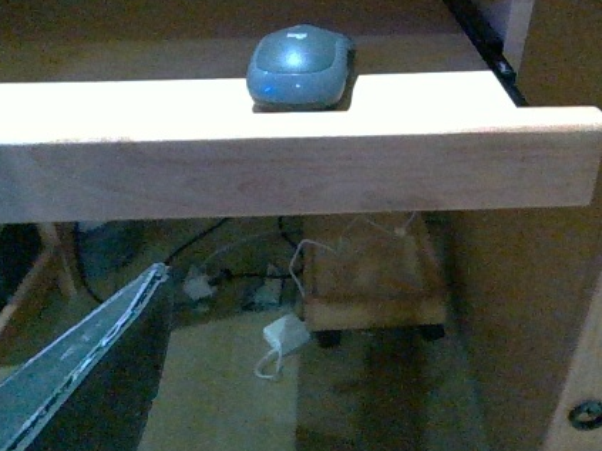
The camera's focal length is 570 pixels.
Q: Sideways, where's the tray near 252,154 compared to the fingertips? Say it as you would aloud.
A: left two inches
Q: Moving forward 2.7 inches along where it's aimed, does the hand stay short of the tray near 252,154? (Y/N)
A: Y
